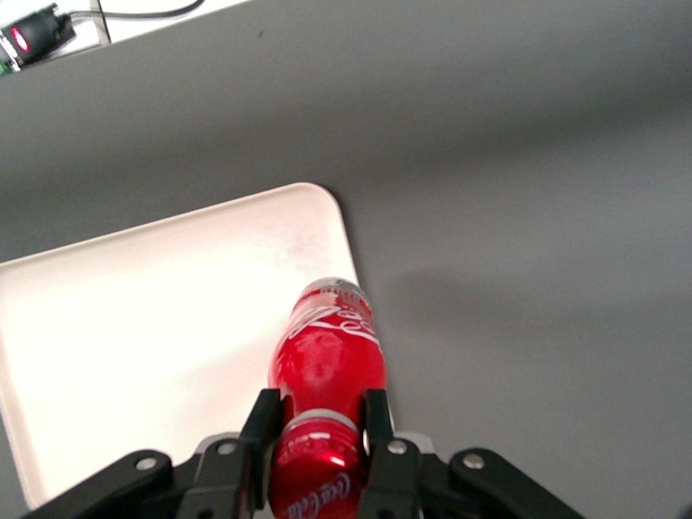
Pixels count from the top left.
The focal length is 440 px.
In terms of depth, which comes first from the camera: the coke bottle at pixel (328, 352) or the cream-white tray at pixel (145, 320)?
The coke bottle, it seems.
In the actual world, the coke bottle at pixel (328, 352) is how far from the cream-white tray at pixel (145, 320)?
Straight line: 31.5cm.
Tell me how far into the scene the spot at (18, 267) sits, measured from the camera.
I'd say 42.0cm.
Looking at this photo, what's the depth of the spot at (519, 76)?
The depth is 38.9cm.
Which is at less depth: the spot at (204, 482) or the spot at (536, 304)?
the spot at (204, 482)
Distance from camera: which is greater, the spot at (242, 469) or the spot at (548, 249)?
Probably the spot at (548, 249).
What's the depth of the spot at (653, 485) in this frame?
I'd say 39.4cm.
